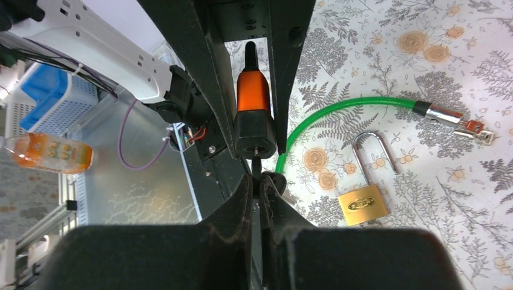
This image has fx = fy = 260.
sideways move to the brass padlock located at x=362, y=203: 14.5 centimetres right
sideways move to the orange-and-black lock cylinder located at x=255, y=133: 0.1 centimetres left
remaining gripper advance to the brass padlock located at x=362, y=203: 9.2 centimetres
the orange-and-black lock cylinder located at x=255, y=133 range from camera: 13.5 centimetres
